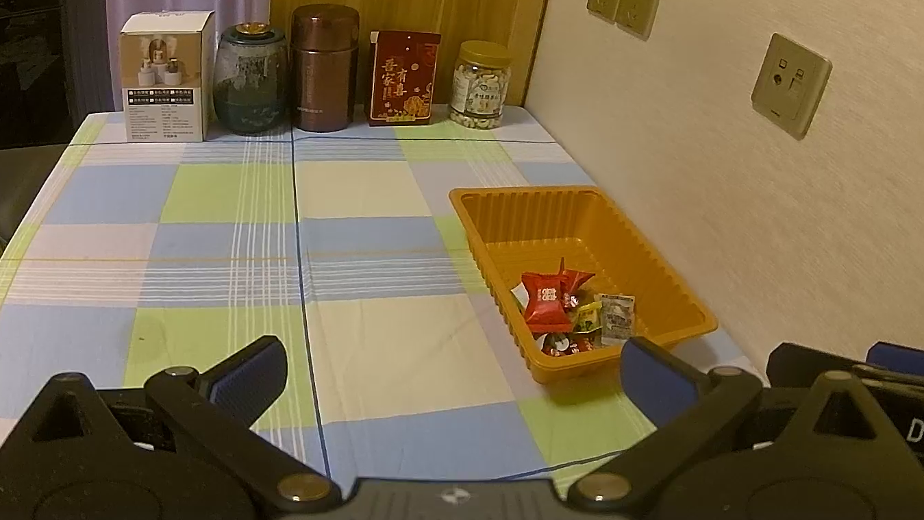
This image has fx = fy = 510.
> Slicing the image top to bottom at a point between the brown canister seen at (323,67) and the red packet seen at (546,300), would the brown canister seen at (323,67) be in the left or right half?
Left
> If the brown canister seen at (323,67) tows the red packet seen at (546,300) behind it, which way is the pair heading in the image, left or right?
Left
